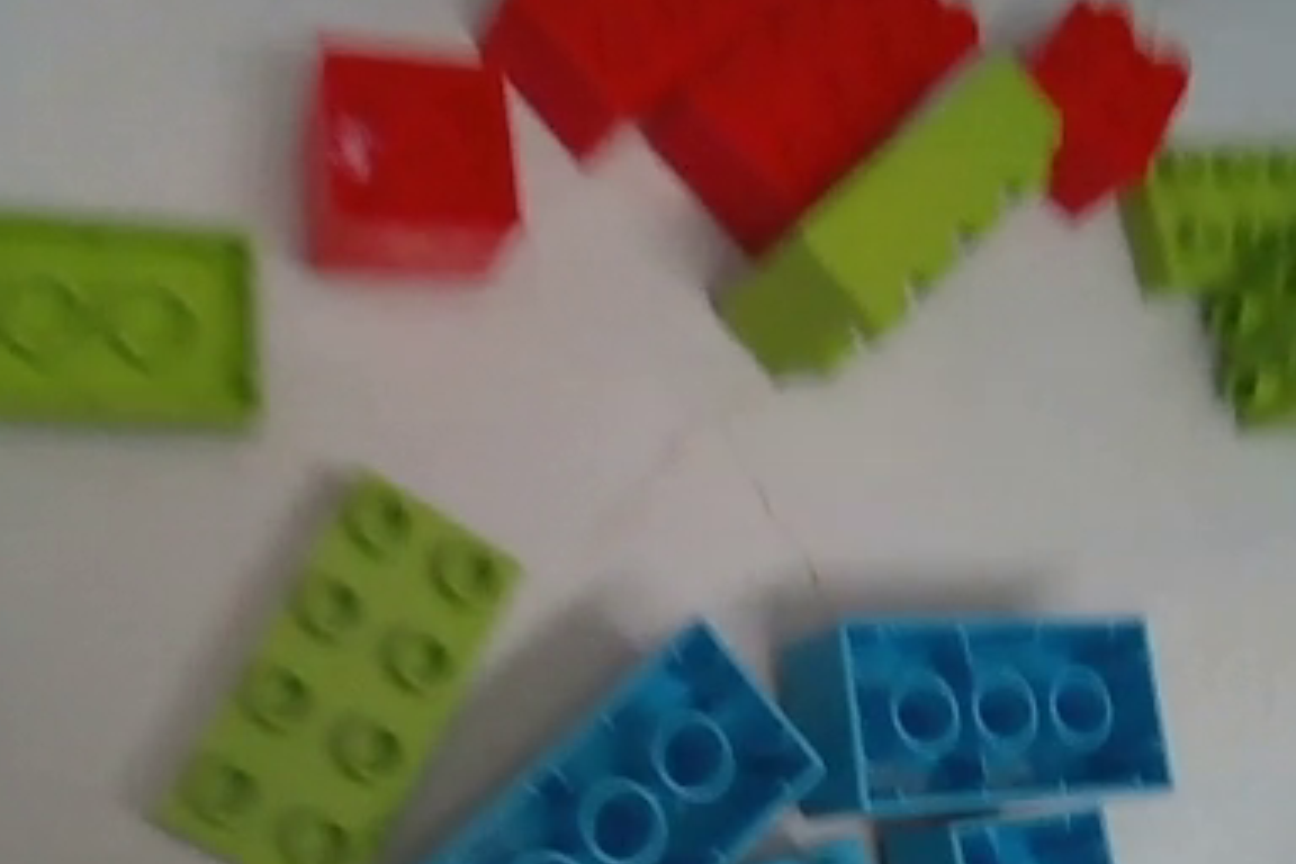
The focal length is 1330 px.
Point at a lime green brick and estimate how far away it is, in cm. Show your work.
Position in the image: (295, 788)
Edges: (262, 647), (437, 742)
Span in the image = √((437 - 262)² + (742 - 647)²) = 199 px
Physical span ≈ 3.0 cm
Depth = focal length × physical span / span in the image = 1330 × 3.0 / 199 = 20.1 cm
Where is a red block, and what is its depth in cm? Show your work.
Position in the image: (406, 129)
Edges: (406, 270), (420, 55)
Span in the image = √((420 - 406)² + (270 - 55)²) = 215 px
Physical span ≈ 3.3 cm
Depth = focal length × physical span / span in the image = 1330 × 3.3 / 215 = 20.4 cm
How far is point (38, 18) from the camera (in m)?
0.217
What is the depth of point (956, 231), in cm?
23.0
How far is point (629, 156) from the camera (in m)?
0.248
